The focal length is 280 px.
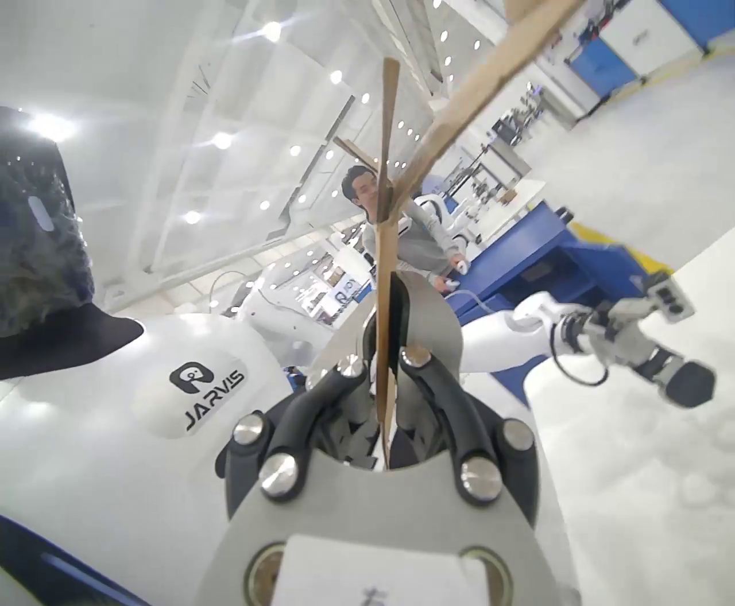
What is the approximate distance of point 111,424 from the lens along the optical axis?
0.194 m

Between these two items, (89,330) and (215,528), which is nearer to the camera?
(215,528)

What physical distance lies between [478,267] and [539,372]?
2.496 feet

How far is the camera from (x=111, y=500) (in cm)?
17.0

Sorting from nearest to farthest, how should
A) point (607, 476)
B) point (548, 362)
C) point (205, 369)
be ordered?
point (205, 369) → point (607, 476) → point (548, 362)

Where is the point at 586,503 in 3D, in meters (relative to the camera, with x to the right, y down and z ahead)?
(0.328, 0.334, 0.410)

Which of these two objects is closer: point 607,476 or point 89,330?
point 89,330

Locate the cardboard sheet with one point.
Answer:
(384,229)

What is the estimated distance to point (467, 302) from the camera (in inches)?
47.19

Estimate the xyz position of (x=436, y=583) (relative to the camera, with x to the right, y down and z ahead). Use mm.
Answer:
(9, 46, 40)

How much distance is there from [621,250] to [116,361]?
99.2cm

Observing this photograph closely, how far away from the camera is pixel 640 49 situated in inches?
137.89

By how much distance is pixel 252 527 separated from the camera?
0.049m

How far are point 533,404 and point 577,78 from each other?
21.017ft

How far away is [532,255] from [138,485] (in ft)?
3.732

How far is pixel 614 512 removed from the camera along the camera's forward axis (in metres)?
0.369

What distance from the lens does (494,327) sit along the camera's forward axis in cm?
50.2

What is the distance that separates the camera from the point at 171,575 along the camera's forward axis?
0.176 m
